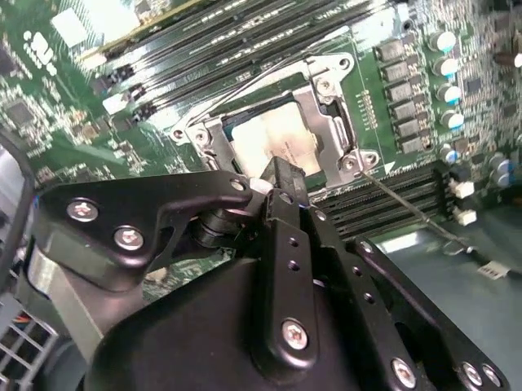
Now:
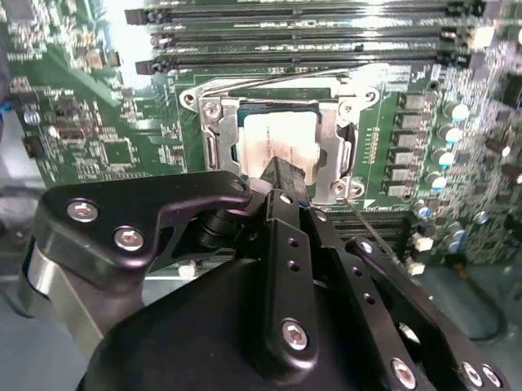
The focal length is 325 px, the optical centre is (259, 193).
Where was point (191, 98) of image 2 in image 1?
[180, 132]
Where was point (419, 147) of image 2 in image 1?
[419, 93]
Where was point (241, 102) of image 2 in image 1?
[222, 118]
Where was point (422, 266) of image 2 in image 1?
[472, 213]
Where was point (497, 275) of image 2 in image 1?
out of view
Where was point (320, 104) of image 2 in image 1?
[294, 92]
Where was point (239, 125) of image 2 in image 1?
[229, 139]
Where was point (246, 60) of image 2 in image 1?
[212, 79]
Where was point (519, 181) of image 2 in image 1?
out of view
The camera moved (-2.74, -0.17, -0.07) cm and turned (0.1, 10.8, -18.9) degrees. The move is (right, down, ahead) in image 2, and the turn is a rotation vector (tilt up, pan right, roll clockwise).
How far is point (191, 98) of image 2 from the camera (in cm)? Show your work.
Match in image 1: (180, 132)
Lens distortion: small
Corrected for the turn = (180, 132) rotated by (-0.1, -10.8, 18.9) degrees = (139, 95)
Disparity in x = 139 - 191 = -52 px
Pixels from centre = 139 - 259 = -120 px
Depth = (focal length * move right - pixels from centre * move ahead) / disparity = (325 * (-2.74) - (-120) * (-0.07)) / (-52) = (-890.5 - 8.4) / (-52) = -898.9 / (-52) = 17.3 cm
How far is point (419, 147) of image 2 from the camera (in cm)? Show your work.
Match in image 1: (419, 93)
Lens distortion: small
Corrected for the turn = (419, 93) rotated by (-0.1, -10.8, 18.9) degrees = (371, 145)
Disparity in x = 371 - 419 = -48 px
Pixels from centre = 371 - 259 = 112 px
Depth = (focal length * move right - pixels from centre * move ahead) / disparity = (325 * (-2.74) - 112 * (-0.07)) / (-48) = (-890.5 - (-7.84)) / (-48) = -882.66 / (-48) = 18.4 cm
